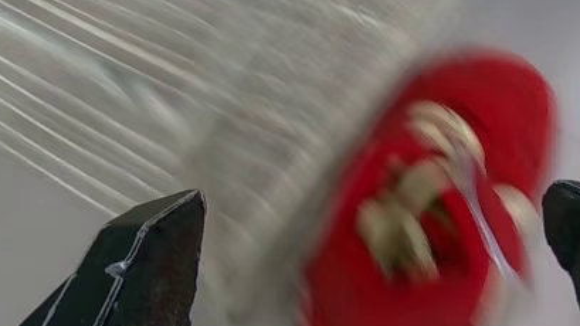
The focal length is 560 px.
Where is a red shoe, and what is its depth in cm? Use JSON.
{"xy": [441, 186], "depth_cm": 17.0}
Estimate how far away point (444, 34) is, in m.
0.294
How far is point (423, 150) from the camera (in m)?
0.180
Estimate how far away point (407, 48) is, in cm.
28.5
